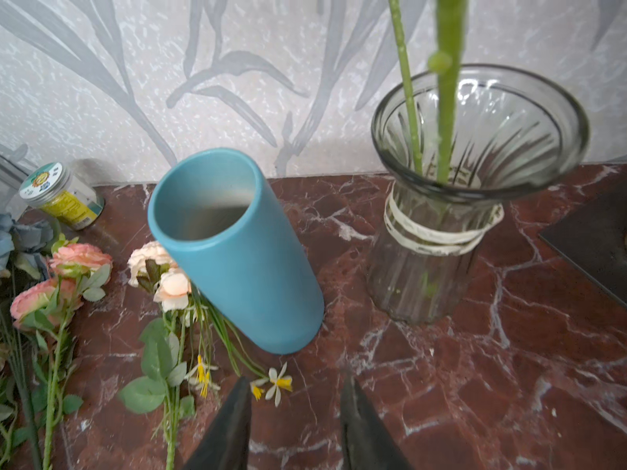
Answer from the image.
Distance of the blue vase near <251, 285> from the lens, in cm?

16.9 centimetres

please estimate depth for the spot at pixel <194, 400>
Measure in cm.

29.5 centimetres

how far away is the spot at pixel <261, 364> from the blue vase near <251, 285>
Measure in cm.

17.6 centimetres

What depth does the camera see the spot at pixel <523, 270> at, in cm?

32.0 centimetres

Is the spot at pixel <522, 99> less than 40 centimetres from the camera? True or false?

true

Give the 3D distance separating the spot at pixel <523, 270> and the spot at pixel <203, 427>. Measure in cm.

39.6 centimetres

Of the spot at pixel <49, 75> and the spot at pixel <203, 427>, which sits deeper in the scene?

the spot at pixel <49, 75>

